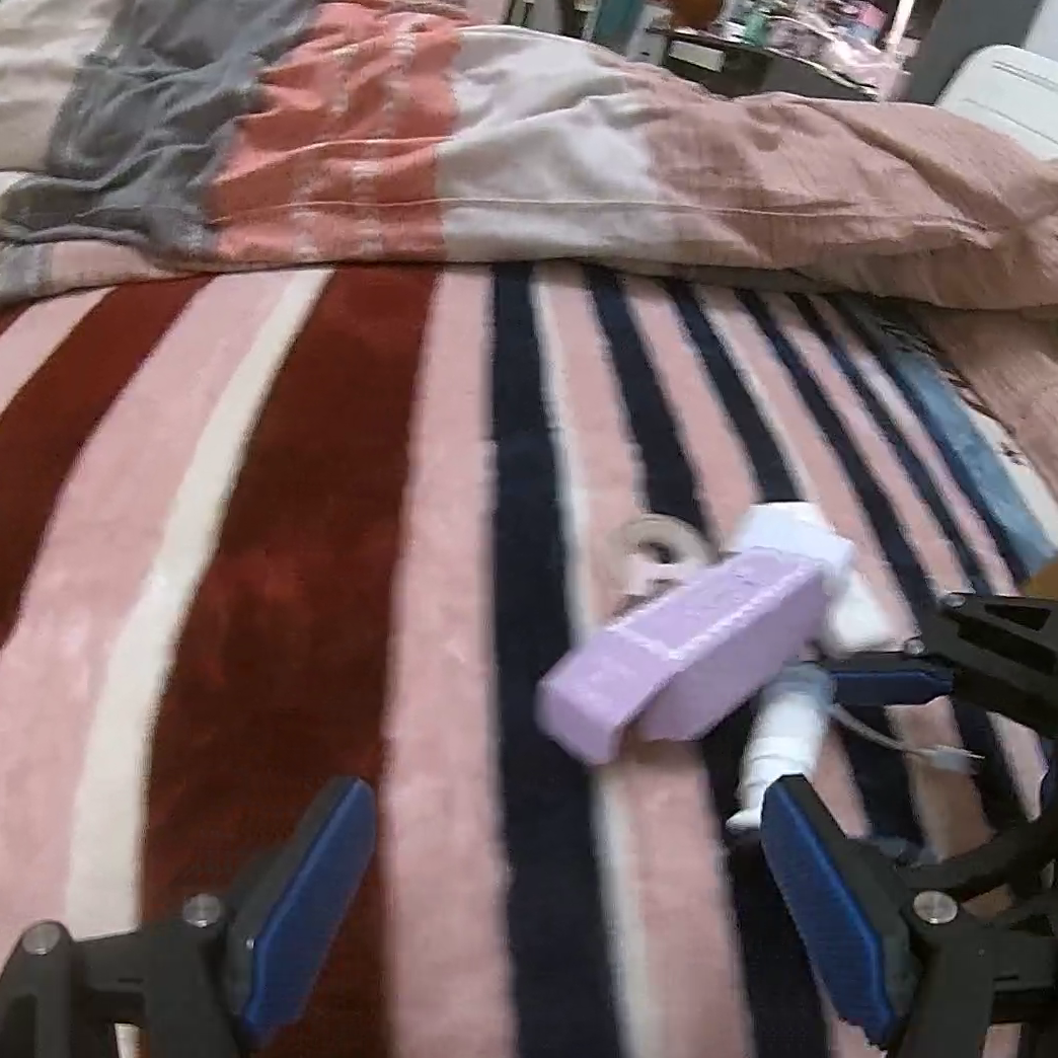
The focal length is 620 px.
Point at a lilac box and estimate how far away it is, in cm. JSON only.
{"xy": [703, 647], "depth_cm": 18.9}
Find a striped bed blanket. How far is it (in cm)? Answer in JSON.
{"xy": [106, 569], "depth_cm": 18.2}
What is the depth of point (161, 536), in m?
0.196
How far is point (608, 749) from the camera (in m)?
0.179
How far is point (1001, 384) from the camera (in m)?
0.486
